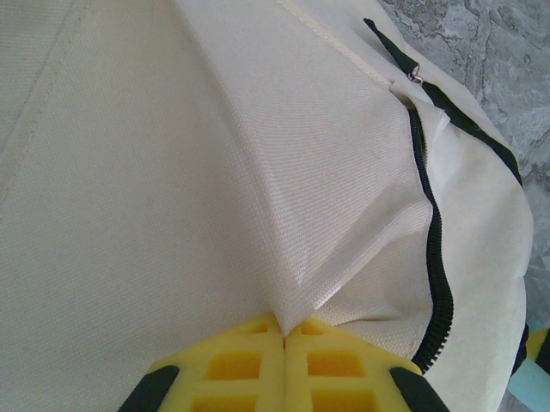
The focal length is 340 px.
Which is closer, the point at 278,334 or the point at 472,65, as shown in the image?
the point at 278,334

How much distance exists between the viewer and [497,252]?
0.850 feet

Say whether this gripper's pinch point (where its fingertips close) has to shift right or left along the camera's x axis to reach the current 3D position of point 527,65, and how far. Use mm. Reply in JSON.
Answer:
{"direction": "right", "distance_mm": 272}

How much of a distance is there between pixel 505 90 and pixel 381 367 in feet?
1.280

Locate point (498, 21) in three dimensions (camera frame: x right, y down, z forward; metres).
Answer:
(0.226, -0.190, 0.343)

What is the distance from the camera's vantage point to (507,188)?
268 mm

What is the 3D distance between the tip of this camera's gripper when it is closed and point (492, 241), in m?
0.235

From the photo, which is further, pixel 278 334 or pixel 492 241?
pixel 492 241

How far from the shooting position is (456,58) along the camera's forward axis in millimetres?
311

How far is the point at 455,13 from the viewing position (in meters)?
0.310

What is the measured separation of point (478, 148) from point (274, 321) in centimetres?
24.7

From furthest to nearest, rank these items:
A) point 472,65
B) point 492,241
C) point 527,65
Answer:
point 527,65, point 472,65, point 492,241

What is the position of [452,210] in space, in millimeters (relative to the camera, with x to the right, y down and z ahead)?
(129, 3, 250)

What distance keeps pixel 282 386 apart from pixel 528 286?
419 mm

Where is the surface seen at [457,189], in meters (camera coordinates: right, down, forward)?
(0.134, -0.013, 0.253)

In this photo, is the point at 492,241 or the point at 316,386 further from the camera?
the point at 492,241

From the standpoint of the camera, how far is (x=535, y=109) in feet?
1.236

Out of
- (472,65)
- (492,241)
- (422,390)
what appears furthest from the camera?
(472,65)

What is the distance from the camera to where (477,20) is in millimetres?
325

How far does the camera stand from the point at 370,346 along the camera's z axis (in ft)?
0.230

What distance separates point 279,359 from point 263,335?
1.1 centimetres

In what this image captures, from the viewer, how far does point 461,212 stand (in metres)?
0.254

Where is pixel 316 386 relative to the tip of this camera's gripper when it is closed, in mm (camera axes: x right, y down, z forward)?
(5, -4, -35)

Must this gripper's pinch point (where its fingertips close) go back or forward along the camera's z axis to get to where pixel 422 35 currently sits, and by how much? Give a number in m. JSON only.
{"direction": "forward", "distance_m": 0.195}

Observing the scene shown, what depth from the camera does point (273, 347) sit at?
0.232ft

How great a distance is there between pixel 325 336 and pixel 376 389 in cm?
2.0

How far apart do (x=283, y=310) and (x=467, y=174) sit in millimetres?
231
